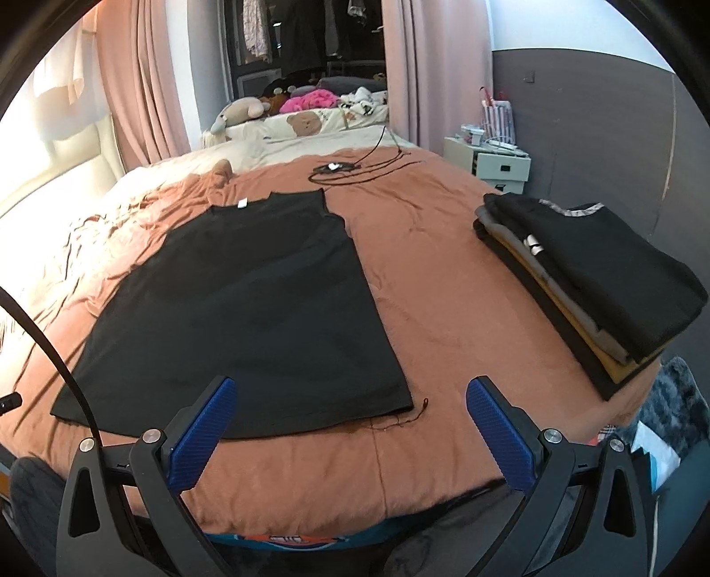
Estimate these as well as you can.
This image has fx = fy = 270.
Do you think the surface at 194,312 or the surface at 528,374 is closer to the camera?
Comparing the surface at 194,312 with the surface at 528,374, the nearer to the camera is the surface at 528,374.
Do you think the surface at 289,113 or the surface at 301,436 is closer to the camera?
Comparing the surface at 289,113 with the surface at 301,436, the nearer to the camera is the surface at 301,436.
Do you think the surface at 175,485 or the surface at 533,290 is closer to the camera?
Comparing the surface at 175,485 with the surface at 533,290, the nearer to the camera is the surface at 175,485.
Less than 0.69 m from the camera: is that where the surface at 176,322 is? Reply YES or NO.
YES
